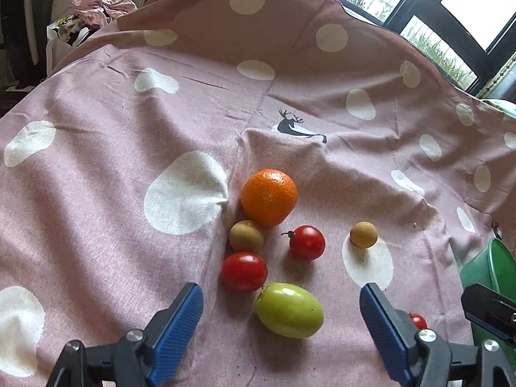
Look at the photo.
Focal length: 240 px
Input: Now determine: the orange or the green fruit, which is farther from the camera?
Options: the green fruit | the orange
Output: the orange
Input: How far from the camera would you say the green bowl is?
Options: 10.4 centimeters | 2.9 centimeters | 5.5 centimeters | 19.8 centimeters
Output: 19.8 centimeters
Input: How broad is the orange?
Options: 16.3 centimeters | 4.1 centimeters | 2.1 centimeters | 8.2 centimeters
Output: 4.1 centimeters
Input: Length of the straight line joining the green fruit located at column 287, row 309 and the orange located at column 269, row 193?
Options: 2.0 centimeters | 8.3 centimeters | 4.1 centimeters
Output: 8.3 centimeters
